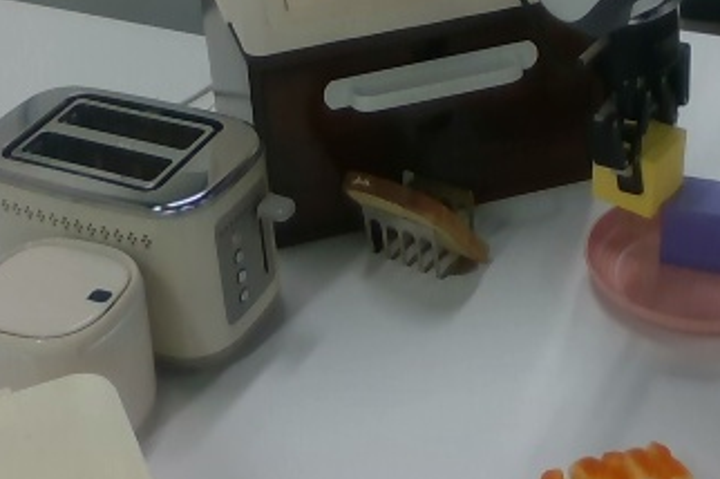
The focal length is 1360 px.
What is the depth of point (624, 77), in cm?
113.8
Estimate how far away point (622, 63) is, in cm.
113.2
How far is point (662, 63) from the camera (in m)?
1.129
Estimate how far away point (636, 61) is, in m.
1.126
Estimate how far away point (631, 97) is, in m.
1.149
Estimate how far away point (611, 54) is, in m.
1.133
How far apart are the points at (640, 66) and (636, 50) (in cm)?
1.6
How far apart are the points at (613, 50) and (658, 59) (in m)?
0.037
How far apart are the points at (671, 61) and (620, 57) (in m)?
0.044
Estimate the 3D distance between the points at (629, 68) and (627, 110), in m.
0.043
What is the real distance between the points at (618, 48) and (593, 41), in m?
0.028
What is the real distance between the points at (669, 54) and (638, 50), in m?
0.030
